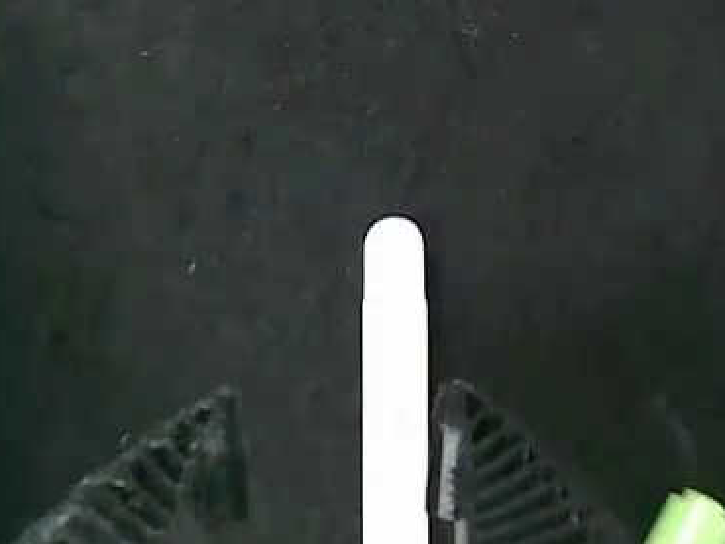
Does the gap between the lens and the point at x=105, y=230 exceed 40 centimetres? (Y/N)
N
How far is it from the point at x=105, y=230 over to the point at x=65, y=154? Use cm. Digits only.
1.7
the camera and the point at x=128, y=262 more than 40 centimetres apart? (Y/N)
N
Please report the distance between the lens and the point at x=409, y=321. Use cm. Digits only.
17.0
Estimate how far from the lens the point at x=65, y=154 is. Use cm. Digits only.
17.3
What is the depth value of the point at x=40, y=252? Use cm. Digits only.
17.2
